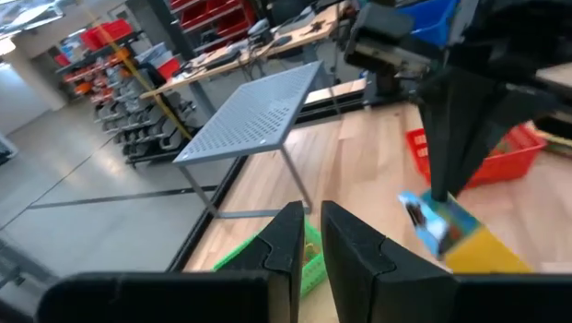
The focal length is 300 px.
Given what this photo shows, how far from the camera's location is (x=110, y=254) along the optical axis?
2240mm

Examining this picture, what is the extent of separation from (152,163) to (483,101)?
355.8cm

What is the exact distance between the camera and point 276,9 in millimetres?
2747

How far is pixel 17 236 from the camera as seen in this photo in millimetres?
3237

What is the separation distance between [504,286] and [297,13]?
108.21 inches

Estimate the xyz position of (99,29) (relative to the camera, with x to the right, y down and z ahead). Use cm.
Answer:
(-151.6, -107.0, 241.7)

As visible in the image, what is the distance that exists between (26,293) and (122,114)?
1.64 metres

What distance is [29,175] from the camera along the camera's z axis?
4341 millimetres

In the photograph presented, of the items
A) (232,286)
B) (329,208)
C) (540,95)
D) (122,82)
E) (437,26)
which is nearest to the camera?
(232,286)

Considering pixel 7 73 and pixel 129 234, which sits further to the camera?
pixel 7 73

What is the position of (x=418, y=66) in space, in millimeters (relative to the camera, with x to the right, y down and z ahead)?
(88, -63, 197)

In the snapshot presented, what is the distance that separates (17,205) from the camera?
376.7 centimetres

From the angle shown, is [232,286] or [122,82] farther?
[122,82]

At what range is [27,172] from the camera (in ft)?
14.60

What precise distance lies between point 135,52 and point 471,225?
2995 mm

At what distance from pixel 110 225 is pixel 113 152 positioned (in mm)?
1966

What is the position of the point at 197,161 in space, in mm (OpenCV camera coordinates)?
(-157, 1, 530)

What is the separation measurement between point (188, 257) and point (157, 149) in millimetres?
2857

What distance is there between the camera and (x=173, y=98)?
303.2cm

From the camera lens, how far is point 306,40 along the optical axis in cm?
179.5

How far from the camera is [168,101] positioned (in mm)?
2891

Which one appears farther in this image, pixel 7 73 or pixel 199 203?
pixel 7 73

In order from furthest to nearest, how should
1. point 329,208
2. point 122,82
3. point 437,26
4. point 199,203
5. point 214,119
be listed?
point 122,82, point 199,203, point 437,26, point 214,119, point 329,208
